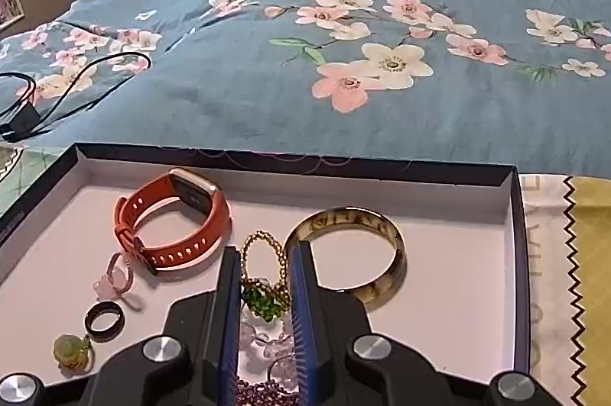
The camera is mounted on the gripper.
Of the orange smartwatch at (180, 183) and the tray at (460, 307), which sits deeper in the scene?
orange smartwatch

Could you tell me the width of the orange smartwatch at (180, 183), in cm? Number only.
6.4

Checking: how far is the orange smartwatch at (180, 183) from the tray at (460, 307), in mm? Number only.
173

